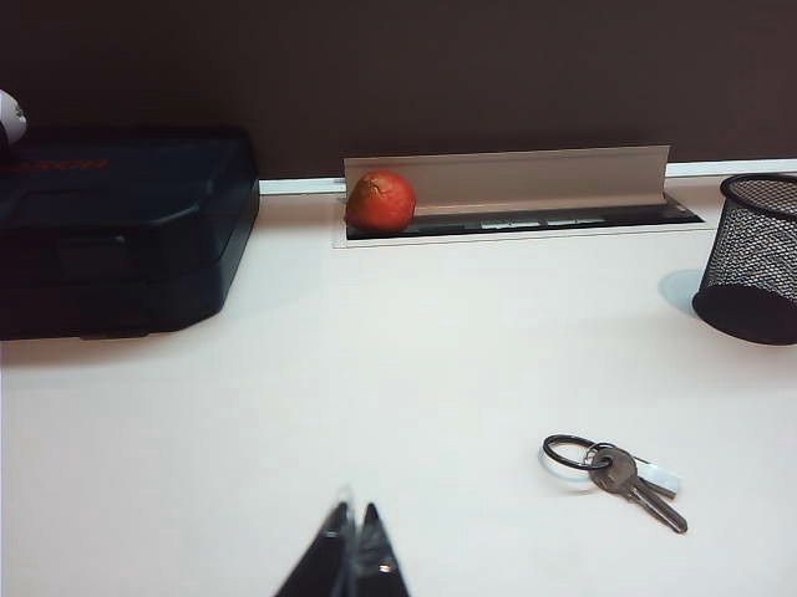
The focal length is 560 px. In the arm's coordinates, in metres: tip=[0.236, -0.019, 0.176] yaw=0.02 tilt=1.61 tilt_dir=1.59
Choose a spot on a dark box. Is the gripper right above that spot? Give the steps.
Dark box: at (118, 230)
Spot straight below the gripper: below the image
Offset right in the image ~ -0.190 m
Offset up in the image ~ 0.294 m
Image right, in the arm's axes = (cos(yaw), sin(yaw)) = (cos(0.02), sin(0.02)) = (1.000, 0.020)
Image up, in the arm's axes = (-sin(yaw), cos(yaw)) = (-0.020, 1.000)
Move = offset right * image right + offset up * image up = -0.190 * (1.000, 0.020) + 0.294 * (-0.020, 1.000) = (-0.196, 0.290) m
Goal = tip + move = (0.236, -0.019) + (-0.196, 0.290) = (0.040, 0.271) m
Distance to move = sqrt((-0.196)**2 + 0.290**2) = 0.350 m
Lined up (within 0.02 m)? 0.350 >= 0.02, so no
